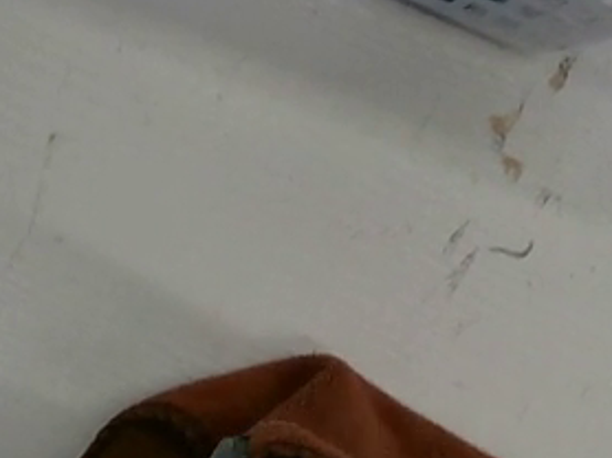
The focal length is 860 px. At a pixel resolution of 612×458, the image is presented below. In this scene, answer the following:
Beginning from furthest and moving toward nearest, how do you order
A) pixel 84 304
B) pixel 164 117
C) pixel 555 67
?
pixel 555 67, pixel 164 117, pixel 84 304

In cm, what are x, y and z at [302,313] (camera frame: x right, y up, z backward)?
(-0.1, -2.5, -24.5)

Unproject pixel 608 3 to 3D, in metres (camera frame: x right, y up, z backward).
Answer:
(0.079, 0.058, -0.228)

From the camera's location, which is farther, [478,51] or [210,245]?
[478,51]

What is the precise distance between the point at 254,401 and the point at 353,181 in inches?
2.91

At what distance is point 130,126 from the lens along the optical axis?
243 millimetres

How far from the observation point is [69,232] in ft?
0.757

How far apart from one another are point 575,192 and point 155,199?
0.139m

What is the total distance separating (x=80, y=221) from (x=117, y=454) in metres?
0.063

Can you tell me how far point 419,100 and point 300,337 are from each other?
87 millimetres

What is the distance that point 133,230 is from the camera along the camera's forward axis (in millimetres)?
236

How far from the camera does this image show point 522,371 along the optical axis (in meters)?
0.263

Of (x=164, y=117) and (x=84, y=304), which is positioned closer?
(x=84, y=304)

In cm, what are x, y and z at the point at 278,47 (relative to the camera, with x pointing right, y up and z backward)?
(-0.8, 5.4, -26.4)

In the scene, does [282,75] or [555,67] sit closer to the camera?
[282,75]

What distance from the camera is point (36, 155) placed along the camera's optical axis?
233mm

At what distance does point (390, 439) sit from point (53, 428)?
3.66 inches

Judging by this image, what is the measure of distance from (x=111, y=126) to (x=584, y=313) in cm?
15.8

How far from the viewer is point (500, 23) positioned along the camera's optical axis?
0.872 feet

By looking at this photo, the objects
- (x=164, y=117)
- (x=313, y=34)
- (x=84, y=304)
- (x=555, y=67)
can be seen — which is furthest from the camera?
(x=555, y=67)

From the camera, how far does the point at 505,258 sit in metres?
0.271

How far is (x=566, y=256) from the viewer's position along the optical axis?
0.279 meters

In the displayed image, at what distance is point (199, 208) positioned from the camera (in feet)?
0.799
